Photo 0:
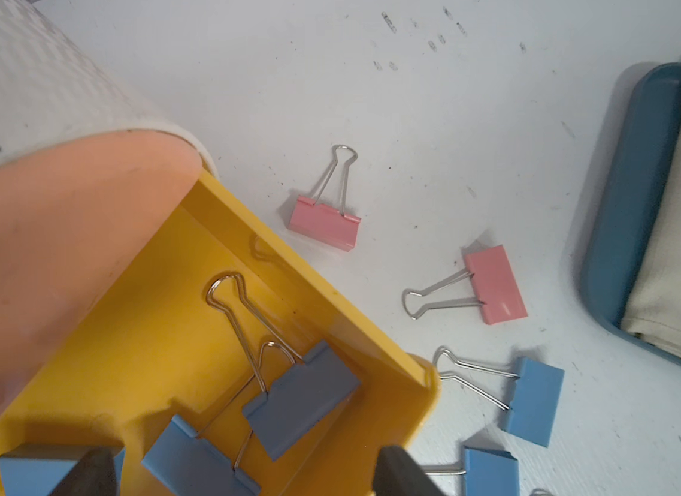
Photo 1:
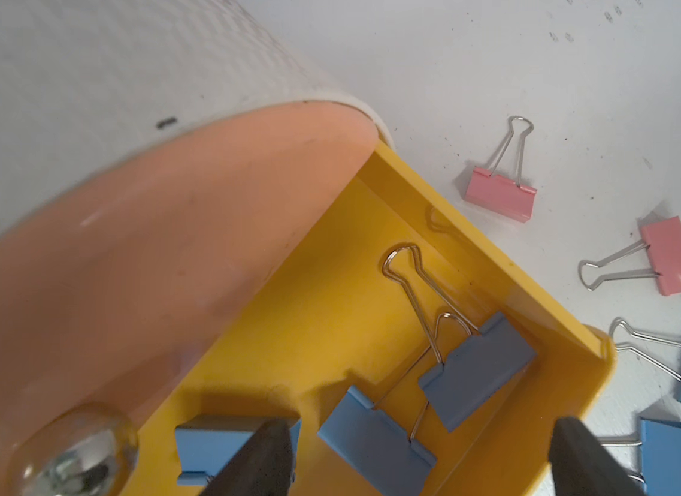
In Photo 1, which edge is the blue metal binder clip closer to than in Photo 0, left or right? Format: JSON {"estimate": "right"}
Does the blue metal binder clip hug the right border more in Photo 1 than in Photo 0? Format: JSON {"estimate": "yes"}
